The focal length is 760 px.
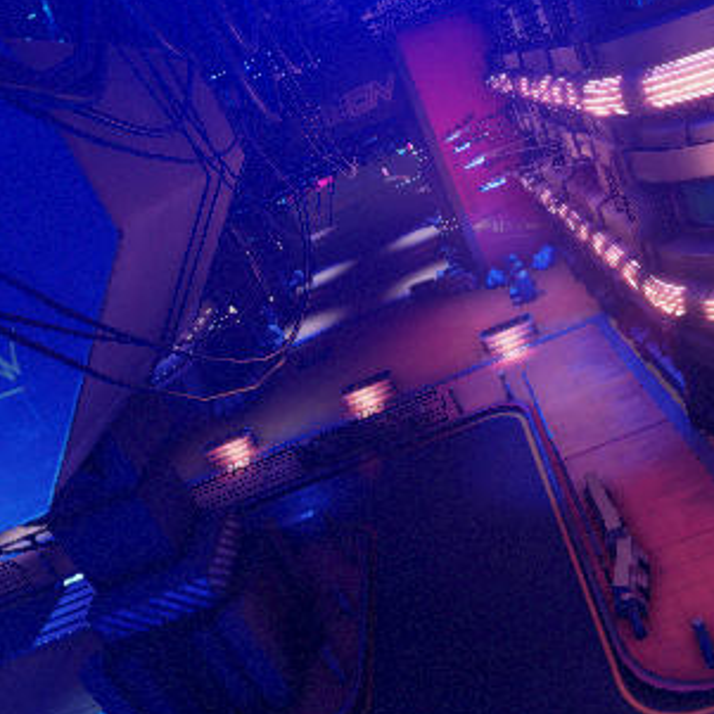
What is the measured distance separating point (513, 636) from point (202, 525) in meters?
7.61

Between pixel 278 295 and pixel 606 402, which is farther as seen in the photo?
pixel 278 295

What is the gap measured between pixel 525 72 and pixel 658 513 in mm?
14896

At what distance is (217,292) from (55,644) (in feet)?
69.7

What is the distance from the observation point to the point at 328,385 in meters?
35.4

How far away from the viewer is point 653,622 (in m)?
14.4

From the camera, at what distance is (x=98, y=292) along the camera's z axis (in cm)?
1150

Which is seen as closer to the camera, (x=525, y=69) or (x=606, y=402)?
(x=606, y=402)

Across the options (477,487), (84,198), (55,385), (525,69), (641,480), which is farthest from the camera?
(525,69)

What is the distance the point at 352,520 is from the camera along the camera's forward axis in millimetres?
23738

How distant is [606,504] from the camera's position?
1692cm

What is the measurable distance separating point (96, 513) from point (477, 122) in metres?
26.7

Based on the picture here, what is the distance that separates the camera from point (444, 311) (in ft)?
123

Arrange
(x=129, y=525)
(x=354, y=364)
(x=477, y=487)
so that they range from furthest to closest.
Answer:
(x=354, y=364) → (x=477, y=487) → (x=129, y=525)

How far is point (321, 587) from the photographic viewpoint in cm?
2086

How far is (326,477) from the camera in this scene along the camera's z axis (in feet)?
89.4

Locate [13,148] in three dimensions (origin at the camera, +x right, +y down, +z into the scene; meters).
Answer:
(-4.53, -2.76, 10.84)

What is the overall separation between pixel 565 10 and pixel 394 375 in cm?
1668

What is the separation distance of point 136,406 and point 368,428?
11716 mm

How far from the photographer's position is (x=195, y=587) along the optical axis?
55.3 feet

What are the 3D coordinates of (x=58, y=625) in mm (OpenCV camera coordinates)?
(-9878, 9090, 26383)

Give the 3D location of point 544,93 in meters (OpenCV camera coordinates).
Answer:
(5.30, -7.26, 20.93)
